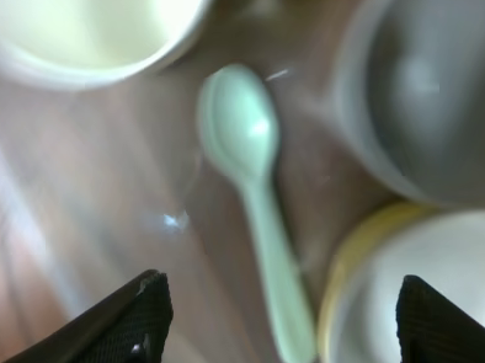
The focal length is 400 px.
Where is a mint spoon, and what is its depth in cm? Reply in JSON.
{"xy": [239, 128], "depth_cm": 20.0}
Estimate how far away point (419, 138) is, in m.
0.209
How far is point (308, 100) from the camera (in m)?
0.202
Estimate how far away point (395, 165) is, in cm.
21.1
